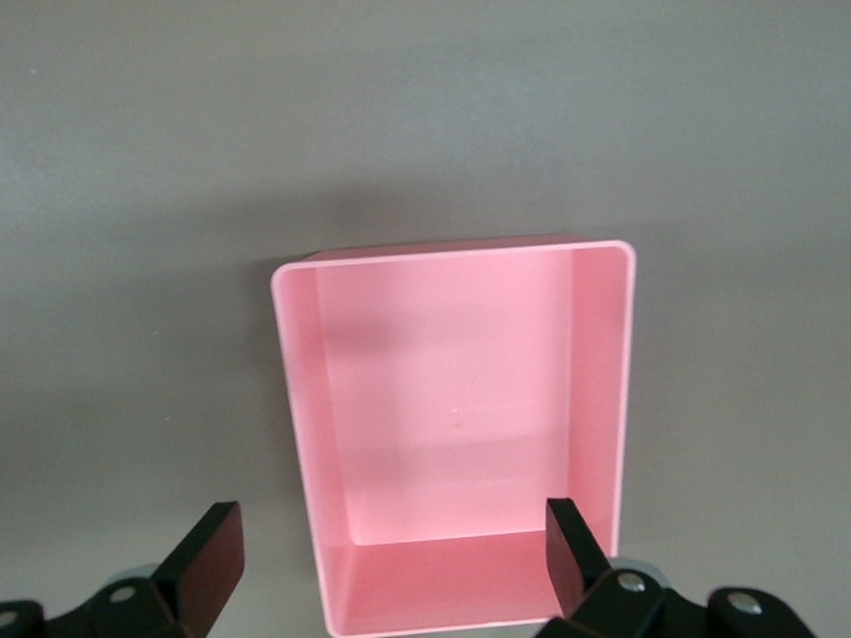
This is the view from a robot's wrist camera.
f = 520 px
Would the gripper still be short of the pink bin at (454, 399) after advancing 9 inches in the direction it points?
Yes.
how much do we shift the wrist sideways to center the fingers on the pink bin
1.5 inches to the right.
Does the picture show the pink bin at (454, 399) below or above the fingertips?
Above.
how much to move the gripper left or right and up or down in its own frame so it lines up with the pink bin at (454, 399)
1.5 inches to the right, then 1.9 inches down.
